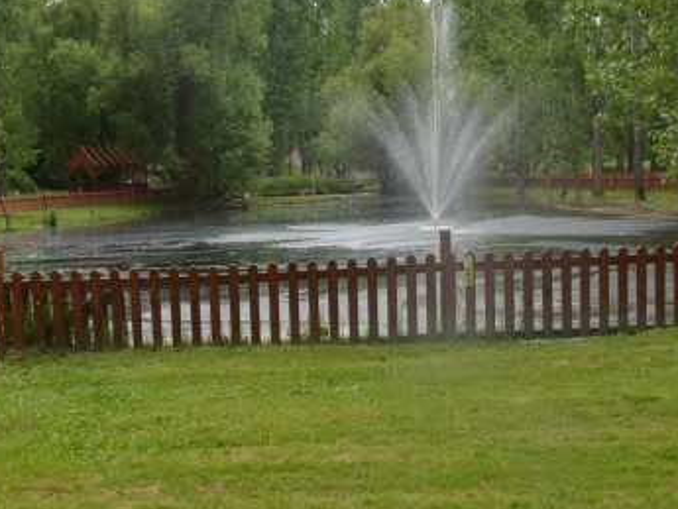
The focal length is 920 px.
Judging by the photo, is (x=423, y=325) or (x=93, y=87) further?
(x=93, y=87)

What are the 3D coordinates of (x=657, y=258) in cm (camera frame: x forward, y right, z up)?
(1094, 340, -3)

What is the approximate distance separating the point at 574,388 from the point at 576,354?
63.1 inches

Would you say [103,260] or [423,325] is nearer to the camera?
[423,325]

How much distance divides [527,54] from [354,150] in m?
19.0

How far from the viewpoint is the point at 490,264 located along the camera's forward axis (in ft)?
34.3

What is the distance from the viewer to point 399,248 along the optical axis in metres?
26.4

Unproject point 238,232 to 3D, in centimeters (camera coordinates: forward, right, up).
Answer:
(3624, -399, 86)

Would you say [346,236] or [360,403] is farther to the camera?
[346,236]

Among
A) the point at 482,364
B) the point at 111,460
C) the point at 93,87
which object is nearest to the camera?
the point at 111,460

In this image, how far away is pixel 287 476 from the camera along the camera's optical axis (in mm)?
5956

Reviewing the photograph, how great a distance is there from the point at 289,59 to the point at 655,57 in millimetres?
61175

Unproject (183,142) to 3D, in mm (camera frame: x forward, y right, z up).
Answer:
(58456, -10016, 7234)

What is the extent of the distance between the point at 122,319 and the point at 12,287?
1.32 metres

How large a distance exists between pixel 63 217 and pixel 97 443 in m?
42.9

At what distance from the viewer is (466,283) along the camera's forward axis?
1055 centimetres

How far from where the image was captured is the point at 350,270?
1024cm

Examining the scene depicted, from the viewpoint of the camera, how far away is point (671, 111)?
46.3 feet

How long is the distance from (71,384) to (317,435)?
313 cm

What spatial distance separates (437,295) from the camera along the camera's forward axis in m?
11.6

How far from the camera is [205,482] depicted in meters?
5.85

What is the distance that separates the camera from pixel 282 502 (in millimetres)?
5490

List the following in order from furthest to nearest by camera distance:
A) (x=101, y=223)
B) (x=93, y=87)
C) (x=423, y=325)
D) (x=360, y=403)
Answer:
(x=93, y=87), (x=101, y=223), (x=423, y=325), (x=360, y=403)
